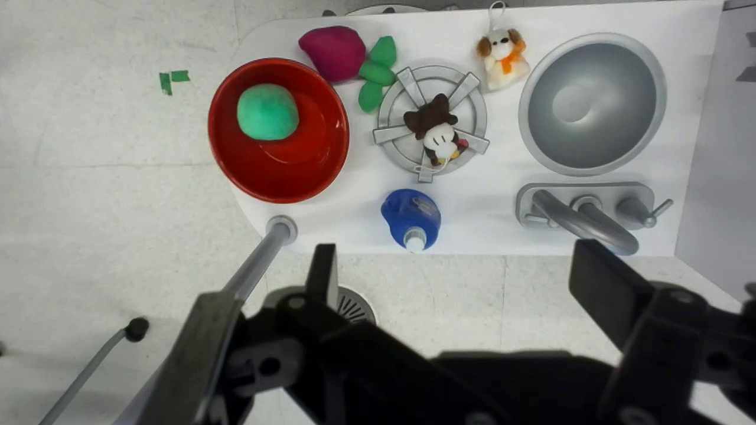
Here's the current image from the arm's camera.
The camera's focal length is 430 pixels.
Q: Quick check: width of the red bowl? Reply in plain English.
A: I'd say 16.4 cm.
Q: From this vantage point, how far off is the blue bottle? Reply in plain English.
A: It's roughly 49.9 cm from the lens.
Q: Estimate depth: the red bowl. Reply in plain English.
A: 54.2 cm.
